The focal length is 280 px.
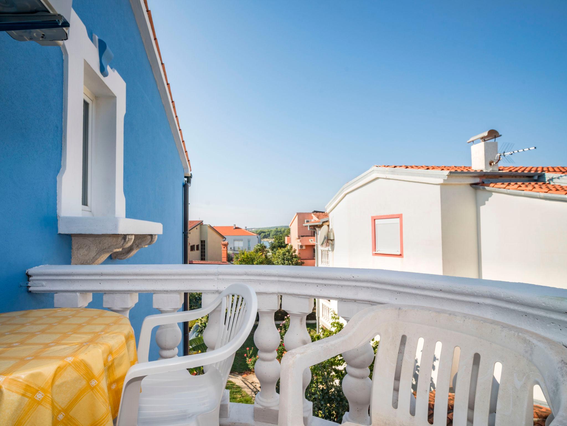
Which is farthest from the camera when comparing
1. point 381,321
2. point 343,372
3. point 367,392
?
point 343,372

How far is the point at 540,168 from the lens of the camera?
7.62 meters

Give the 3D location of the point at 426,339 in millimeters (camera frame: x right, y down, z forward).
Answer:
(450, 397, 895)

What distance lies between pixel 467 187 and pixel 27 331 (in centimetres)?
776

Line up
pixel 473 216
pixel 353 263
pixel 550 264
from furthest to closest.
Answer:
pixel 353 263 → pixel 473 216 → pixel 550 264

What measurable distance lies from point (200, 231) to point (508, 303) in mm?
30049

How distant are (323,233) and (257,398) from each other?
34.4ft

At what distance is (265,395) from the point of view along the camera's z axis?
1.45 metres

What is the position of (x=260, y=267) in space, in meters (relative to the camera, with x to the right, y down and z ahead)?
(-0.12, 0.29, 1.48)

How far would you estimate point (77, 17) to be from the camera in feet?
7.51

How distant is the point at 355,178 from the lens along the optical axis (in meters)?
9.05

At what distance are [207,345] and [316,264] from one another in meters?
15.0

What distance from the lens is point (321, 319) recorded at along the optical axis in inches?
479

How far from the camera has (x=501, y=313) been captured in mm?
905

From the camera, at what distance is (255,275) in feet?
4.71

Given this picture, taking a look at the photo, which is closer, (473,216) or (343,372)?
(343,372)

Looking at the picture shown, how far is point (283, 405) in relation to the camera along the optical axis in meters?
0.79

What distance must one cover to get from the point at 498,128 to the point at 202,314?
9344 mm

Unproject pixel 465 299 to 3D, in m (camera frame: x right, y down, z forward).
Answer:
(0.63, 0.30, 0.99)

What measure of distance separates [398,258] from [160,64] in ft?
22.6

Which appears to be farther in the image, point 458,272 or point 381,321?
point 458,272

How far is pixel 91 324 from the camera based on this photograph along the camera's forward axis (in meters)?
1.13

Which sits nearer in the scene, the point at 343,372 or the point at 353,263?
the point at 343,372
